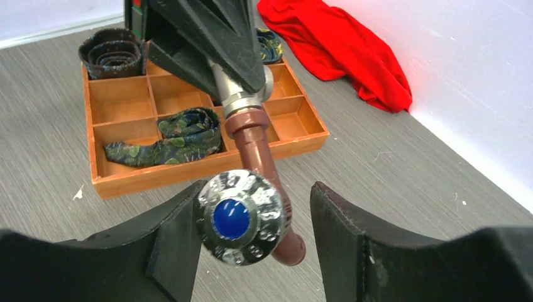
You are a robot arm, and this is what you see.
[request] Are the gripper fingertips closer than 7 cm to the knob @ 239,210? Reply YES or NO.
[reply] YES
